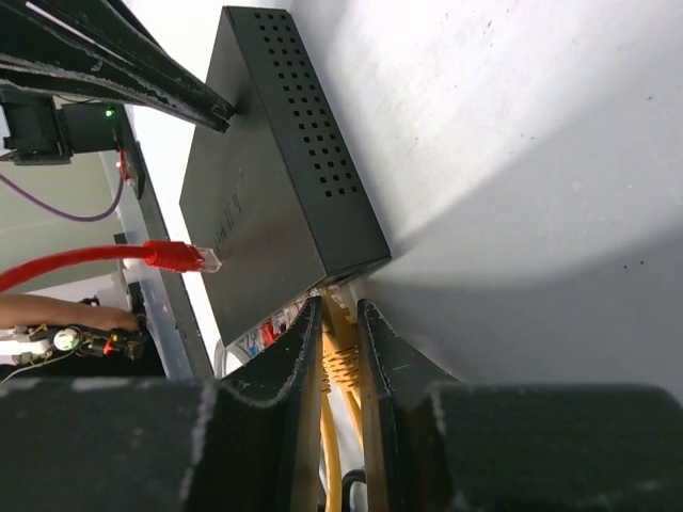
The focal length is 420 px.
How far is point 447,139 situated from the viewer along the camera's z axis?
102 millimetres

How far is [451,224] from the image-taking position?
0.108 m

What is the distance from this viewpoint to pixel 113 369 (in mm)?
964

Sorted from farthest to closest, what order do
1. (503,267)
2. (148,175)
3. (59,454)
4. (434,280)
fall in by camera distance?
1. (148,175)
2. (434,280)
3. (503,267)
4. (59,454)

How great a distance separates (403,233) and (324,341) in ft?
0.150

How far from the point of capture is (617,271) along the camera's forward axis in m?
0.076

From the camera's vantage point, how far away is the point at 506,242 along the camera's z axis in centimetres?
9.5

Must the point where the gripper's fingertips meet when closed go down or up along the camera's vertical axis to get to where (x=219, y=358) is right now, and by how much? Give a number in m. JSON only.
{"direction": "down", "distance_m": 0.071}

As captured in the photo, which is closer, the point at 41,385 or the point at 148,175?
the point at 41,385

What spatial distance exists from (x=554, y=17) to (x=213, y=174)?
0.475 feet

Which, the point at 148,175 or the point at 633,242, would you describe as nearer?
the point at 633,242

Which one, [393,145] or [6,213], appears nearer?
[393,145]

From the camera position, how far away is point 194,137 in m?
0.193

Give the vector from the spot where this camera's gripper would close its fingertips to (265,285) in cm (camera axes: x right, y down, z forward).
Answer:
(-3.0, -0.7, 1.1)

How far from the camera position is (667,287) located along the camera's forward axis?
70 millimetres

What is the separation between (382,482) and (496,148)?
0.071 metres

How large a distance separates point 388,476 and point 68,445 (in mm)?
45

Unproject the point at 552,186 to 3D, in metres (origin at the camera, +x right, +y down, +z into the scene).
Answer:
(0.041, -0.015, 0.083)

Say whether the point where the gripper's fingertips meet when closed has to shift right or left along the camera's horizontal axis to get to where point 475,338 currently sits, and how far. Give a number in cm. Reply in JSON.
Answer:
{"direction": "right", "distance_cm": 3.5}

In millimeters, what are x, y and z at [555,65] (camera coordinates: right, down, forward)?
(39, -36, 77)

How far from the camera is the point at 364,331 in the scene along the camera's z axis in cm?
11.1

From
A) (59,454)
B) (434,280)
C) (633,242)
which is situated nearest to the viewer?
(59,454)

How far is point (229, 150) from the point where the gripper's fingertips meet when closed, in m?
0.073

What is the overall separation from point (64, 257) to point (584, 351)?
16.5 centimetres

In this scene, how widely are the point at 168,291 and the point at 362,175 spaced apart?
50.1 centimetres

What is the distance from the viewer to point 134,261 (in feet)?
3.067

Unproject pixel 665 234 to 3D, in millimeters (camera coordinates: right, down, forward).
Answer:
(53, -4, 69)
